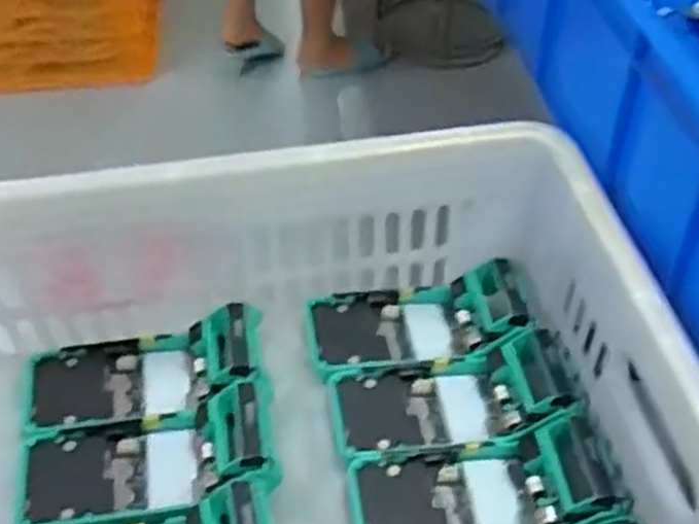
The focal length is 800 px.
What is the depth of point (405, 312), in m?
0.599
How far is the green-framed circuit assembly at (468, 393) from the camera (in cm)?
57.7
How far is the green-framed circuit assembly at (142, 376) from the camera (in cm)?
58.7
